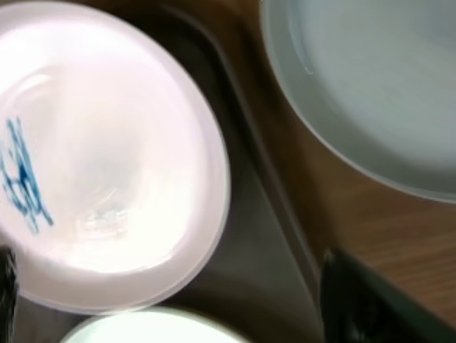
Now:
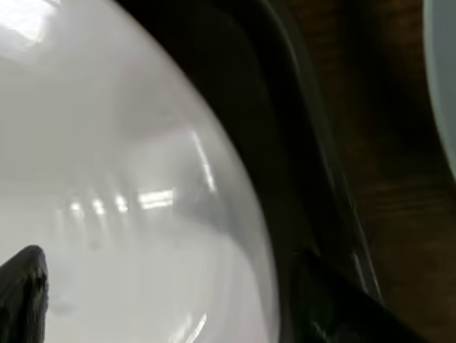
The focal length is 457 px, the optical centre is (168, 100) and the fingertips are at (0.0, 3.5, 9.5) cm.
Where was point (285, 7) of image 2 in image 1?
[217, 38]
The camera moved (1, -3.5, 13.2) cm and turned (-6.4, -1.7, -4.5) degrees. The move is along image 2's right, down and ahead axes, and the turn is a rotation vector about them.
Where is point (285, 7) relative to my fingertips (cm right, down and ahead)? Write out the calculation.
Match in image 1: (217, 38)
Lens distortion: small
Without the rotation = (217, 38) rotated by (6.4, 1.7, 4.5) degrees = (239, -11)
Shift in x = 239 - 285 = -46 px
Pixels from centre = 239 - 168 = 71 px
Depth = (focal length * move right - pixels from centre * move ahead) / shift = (457 * 1 - 71 * 13.2) / (-46) = (457 - 937.2) / (-46) = -480.2 / (-46) = 10.4 cm
Right of the camera = (x - centre x) * depth / focal length = (285 - 168) * 10.4 / 457 = 2.7 cm
Down from the camera = (y - centre y) * depth / focal length = (7 - 100) * 10.4 / 457 = -2.1 cm
From the fingertips = (right, down, depth) - fingertips = (2.7, -2.1, 10.4) - (0.0, 3.5, 9.5) = (2.7, -5.6, 0.9) cm
Is that point where the fingertips would close? no
